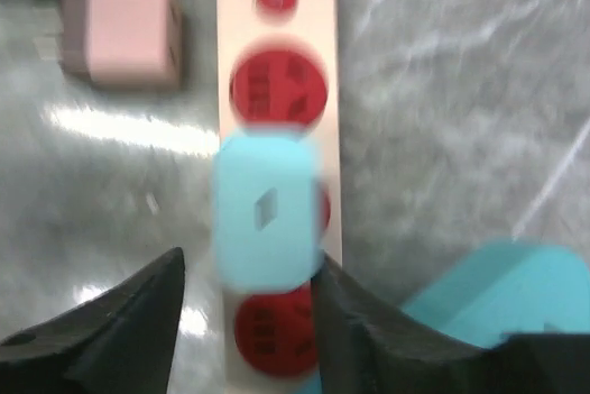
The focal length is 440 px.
[request] does the gripper's pointing line pass within 30 mm of the pink charger seen at (121, 39)
(yes/no)
[reply] No.
[request] Would moving the gripper 140 mm in its pointing direction leave it still before the pink charger seen at (121, 39)? (yes/no)
[reply] No.
